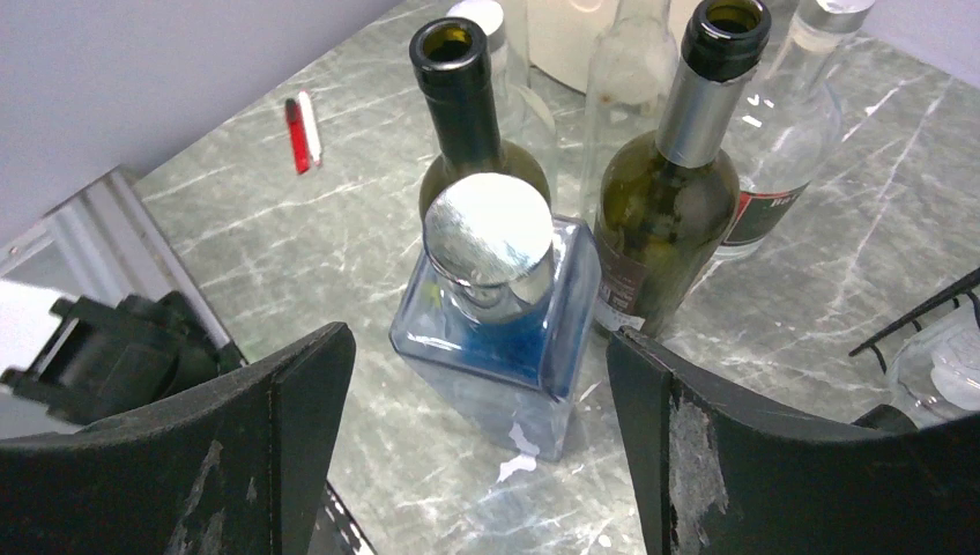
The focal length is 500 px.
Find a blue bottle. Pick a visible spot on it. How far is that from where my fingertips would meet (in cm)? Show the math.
Where the fingertips would meet: at (479, 338), depth ≈ 14.9 cm
Blue bottle: at (495, 311), depth ≈ 13.8 cm
Forward = object depth − fingertip depth = 13.8 − 14.9 = -1.1 cm
Right of the fingertips ≈ 0.5 cm
Down from the fingertips ≈ -0.9 cm
Distance = √(forward² + right² + down²) = √((-1.1)² + 0.5² + (-0.9)²) = 1.5 cm
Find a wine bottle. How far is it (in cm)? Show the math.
Pixel: (668, 195)
Opposite edges: (616, 154), (737, 176)
Size in the image = √((737 − 616)² + (176 − 154)²) = 123 px
Real size ≈ 6.1 cm
Depth = focal length × real size / size in the image = 500 × 6.1 / 123 = 24.8 cm
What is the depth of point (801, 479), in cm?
5.4
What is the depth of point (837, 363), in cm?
40.2
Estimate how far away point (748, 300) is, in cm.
43.1
